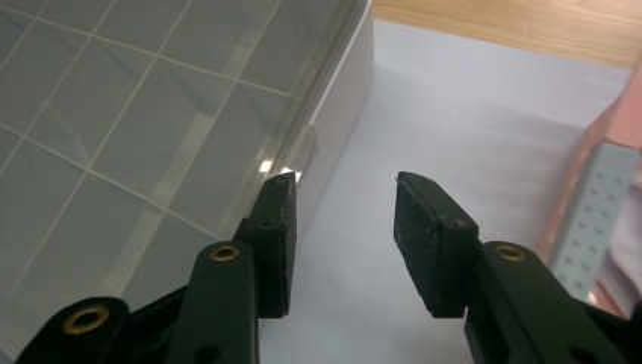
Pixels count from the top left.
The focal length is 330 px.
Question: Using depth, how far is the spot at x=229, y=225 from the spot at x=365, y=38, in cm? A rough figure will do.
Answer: 11

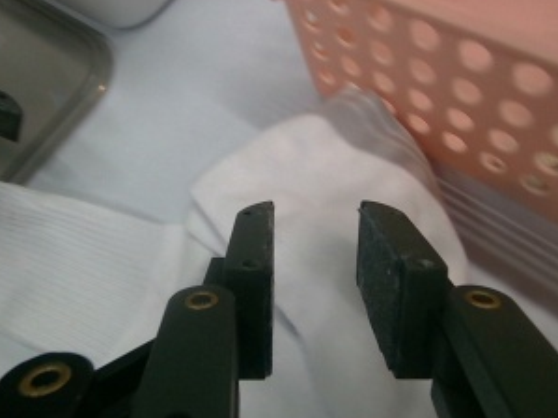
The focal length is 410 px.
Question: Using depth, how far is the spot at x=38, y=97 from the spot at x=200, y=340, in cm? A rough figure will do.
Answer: 24

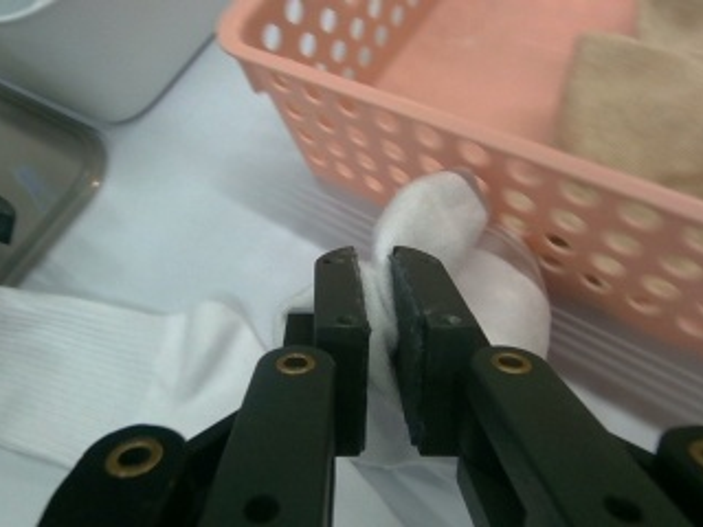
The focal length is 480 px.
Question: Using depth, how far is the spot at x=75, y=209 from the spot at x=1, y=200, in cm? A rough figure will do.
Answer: 5

